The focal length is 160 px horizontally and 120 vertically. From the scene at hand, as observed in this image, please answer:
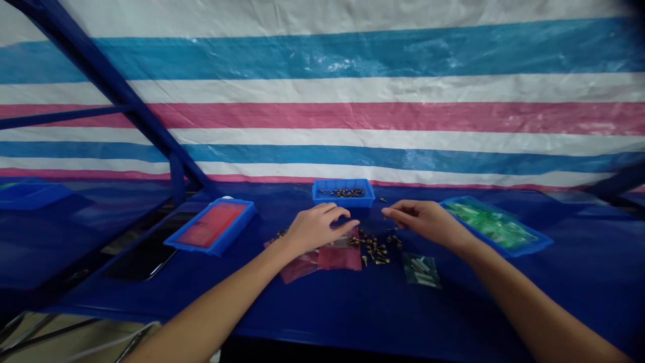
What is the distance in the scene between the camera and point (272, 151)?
453mm

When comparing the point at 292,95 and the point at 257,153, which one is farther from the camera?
the point at 257,153

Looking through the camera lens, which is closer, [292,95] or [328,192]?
[292,95]

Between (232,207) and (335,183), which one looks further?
(335,183)

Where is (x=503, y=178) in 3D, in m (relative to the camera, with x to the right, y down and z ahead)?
(0.484, -0.015, 0.421)

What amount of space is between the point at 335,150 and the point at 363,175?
0.428 feet

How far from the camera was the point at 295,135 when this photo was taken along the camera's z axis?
42.0 centimetres

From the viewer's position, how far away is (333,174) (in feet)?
1.644

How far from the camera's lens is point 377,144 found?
414mm

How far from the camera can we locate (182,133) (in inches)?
16.48

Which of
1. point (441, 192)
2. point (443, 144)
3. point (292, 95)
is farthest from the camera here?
point (441, 192)

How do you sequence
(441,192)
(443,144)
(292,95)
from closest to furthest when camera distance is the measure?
(292,95), (443,144), (441,192)

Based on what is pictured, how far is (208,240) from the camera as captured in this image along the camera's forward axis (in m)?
0.303

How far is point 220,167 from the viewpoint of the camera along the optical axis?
0.488 metres

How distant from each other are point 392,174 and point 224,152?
1.607 ft

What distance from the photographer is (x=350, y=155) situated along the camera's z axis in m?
0.446

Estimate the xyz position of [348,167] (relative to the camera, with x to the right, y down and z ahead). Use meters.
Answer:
(0.082, -0.061, 0.489)

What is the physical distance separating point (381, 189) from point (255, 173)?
408 millimetres

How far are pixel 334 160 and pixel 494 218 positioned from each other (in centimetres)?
38.6

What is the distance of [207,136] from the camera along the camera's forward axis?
1.389 ft

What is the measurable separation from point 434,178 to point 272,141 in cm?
47.4

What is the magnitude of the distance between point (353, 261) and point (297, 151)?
36.8 cm

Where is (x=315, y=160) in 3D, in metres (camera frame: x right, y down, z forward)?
(-0.019, -0.088, 0.468)
